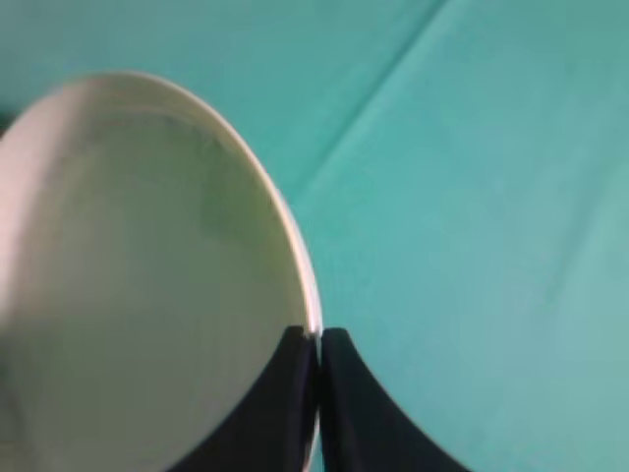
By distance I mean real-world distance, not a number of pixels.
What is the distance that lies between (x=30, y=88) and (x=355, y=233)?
194 mm

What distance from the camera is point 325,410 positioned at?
8.9 cm

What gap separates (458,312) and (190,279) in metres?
0.192

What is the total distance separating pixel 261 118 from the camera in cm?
27.9

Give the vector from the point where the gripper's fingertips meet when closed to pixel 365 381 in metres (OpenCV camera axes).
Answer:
(0.010, 0.003, -0.035)

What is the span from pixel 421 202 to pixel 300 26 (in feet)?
0.418

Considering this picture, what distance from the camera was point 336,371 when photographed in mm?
89

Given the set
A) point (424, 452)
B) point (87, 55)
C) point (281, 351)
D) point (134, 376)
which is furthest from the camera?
point (87, 55)

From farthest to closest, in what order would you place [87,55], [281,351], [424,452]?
[87,55] > [281,351] > [424,452]

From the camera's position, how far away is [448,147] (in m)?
0.297

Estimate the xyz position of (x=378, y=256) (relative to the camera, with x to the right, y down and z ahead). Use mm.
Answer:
(37, 22, 285)

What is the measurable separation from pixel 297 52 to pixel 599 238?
223 millimetres

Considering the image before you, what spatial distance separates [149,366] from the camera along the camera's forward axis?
0.512 ft

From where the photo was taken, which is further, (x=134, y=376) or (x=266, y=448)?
(x=134, y=376)

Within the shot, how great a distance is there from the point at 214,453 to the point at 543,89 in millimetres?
312

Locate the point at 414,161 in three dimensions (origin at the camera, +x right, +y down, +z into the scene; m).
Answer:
(0.059, -0.034, 0.293)

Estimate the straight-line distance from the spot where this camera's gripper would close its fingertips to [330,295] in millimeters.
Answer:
158

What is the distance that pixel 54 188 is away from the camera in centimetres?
18.2

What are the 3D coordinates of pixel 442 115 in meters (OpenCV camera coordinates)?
(0.078, -0.063, 0.298)

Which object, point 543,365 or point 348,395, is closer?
point 348,395

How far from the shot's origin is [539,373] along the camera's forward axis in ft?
0.977

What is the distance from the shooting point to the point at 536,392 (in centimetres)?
29.7

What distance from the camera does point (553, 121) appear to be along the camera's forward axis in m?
0.310

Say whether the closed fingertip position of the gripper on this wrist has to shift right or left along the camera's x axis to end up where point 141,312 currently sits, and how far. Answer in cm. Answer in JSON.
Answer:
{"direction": "left", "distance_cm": 5.6}

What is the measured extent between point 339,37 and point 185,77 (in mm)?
94

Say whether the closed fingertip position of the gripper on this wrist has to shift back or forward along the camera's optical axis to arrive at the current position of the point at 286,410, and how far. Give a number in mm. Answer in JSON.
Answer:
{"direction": "back", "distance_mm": 44}
